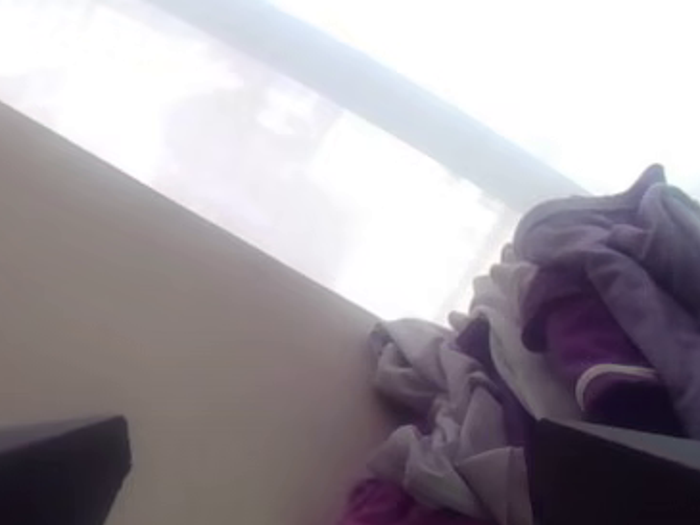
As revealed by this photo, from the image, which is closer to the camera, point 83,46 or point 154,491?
point 154,491

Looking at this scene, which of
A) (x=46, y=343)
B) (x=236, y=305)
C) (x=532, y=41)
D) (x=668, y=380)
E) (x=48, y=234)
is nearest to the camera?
(x=668, y=380)

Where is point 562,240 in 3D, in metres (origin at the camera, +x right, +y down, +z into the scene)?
(0.122, -0.013, 0.365)

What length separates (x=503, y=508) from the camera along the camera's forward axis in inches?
10.94

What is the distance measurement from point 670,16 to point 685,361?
0.497 meters

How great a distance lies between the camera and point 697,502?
0.205 ft

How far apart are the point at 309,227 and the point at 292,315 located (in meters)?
0.208

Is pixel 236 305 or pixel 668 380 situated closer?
pixel 668 380

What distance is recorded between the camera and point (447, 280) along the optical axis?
690mm

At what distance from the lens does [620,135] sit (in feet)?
2.092

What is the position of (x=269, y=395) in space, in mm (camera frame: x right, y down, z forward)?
(-47, 78, 380)

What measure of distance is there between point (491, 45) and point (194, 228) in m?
0.342

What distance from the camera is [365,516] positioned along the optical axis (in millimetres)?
298

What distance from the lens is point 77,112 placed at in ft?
2.175

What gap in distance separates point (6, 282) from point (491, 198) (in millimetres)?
481

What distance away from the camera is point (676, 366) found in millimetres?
251

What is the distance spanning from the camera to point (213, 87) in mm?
650

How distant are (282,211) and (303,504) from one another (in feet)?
1.346

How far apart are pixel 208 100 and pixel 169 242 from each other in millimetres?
229

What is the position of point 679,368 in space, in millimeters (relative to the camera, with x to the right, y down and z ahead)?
(139, 44, 250)

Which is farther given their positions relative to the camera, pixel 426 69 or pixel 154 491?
pixel 426 69

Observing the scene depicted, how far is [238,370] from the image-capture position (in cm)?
38.5

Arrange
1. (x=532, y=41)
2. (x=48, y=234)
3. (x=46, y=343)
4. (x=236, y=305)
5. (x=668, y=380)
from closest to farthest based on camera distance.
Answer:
(x=668, y=380) < (x=46, y=343) < (x=48, y=234) < (x=236, y=305) < (x=532, y=41)
